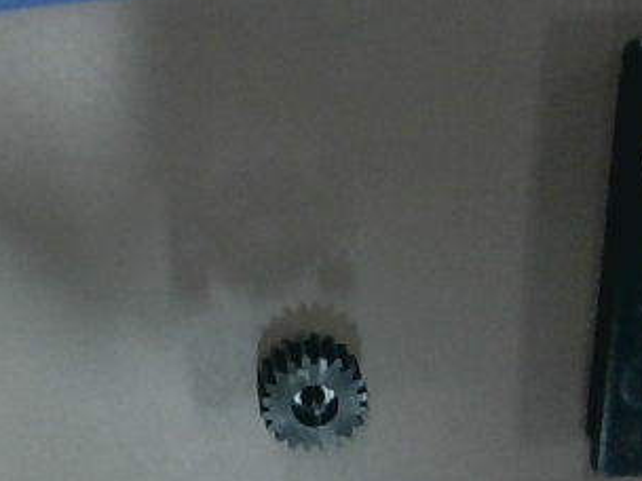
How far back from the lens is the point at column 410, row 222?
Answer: 0.197 meters.
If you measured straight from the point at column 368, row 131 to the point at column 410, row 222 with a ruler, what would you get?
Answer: 0.021 meters.
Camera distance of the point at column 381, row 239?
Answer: 0.197 meters.
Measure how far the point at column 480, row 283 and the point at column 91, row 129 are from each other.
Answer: 0.084 meters.
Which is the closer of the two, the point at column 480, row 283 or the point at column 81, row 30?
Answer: The point at column 81, row 30.
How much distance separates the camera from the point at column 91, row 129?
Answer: 0.182 meters.
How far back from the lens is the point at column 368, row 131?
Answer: 0.189 meters.
